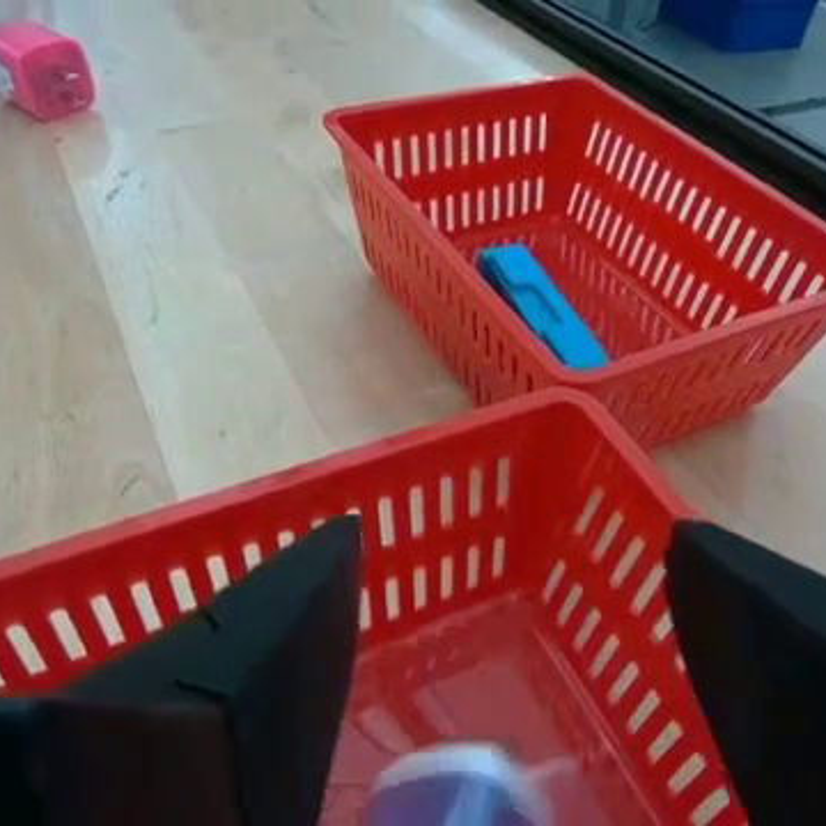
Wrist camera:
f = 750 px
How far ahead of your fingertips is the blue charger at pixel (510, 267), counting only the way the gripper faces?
5.2 in
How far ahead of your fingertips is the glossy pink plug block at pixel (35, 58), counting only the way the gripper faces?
11.4 in
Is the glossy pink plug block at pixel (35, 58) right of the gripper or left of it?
left
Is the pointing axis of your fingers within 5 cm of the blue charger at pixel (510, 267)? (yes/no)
yes
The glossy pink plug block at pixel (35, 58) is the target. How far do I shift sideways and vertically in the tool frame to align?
8.0 in left, 3.6 in up
